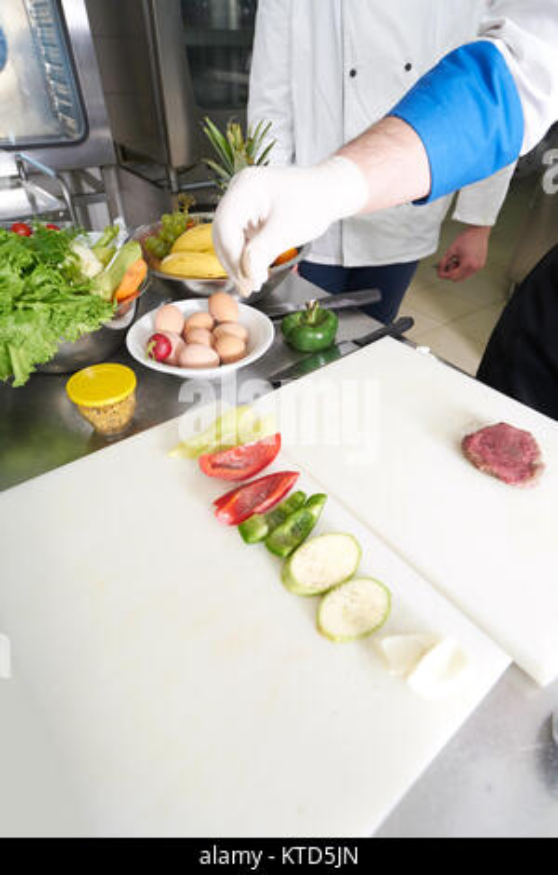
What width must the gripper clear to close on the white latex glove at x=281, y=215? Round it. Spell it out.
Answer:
Nine centimetres.
